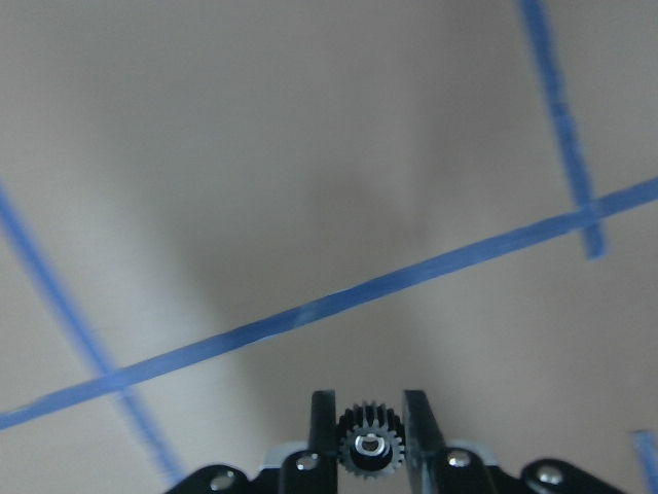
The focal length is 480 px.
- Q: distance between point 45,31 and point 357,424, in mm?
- 209mm
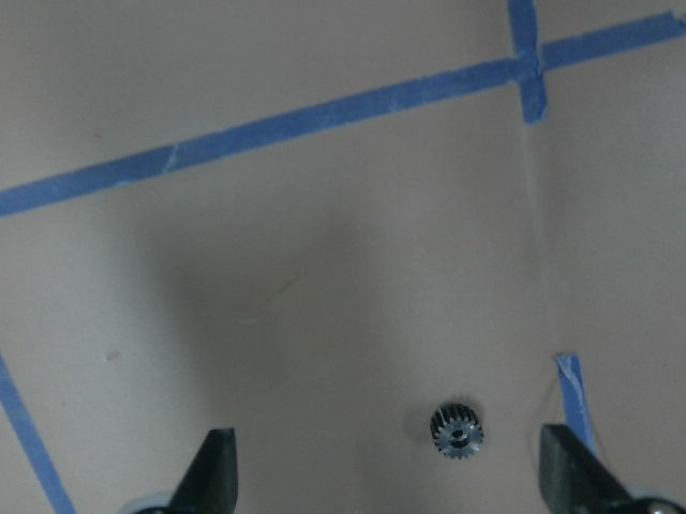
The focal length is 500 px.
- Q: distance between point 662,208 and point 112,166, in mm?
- 220mm
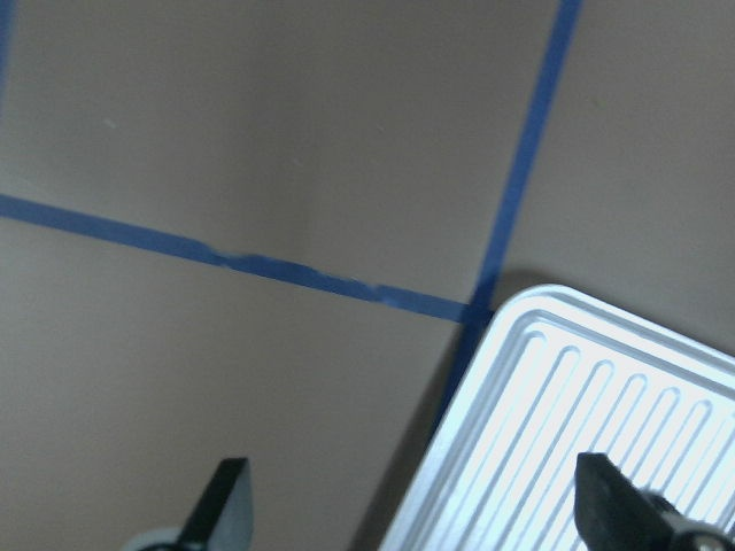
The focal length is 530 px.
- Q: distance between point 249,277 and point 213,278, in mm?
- 17mm
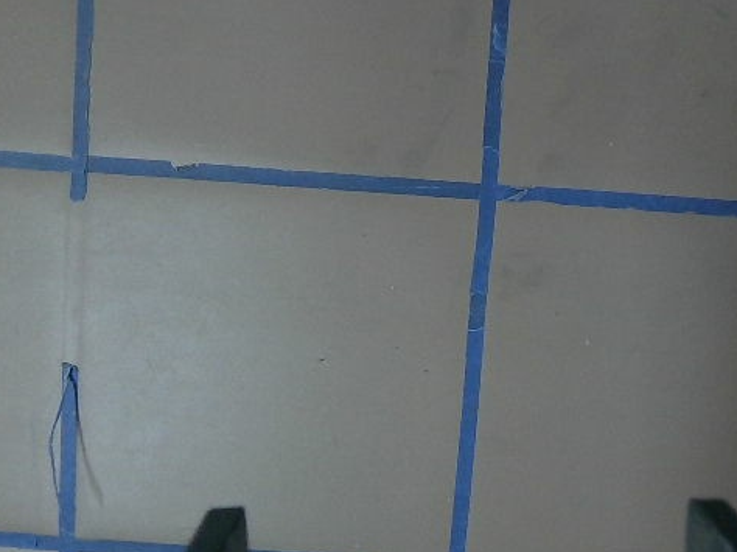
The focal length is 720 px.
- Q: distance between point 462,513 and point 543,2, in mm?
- 316mm
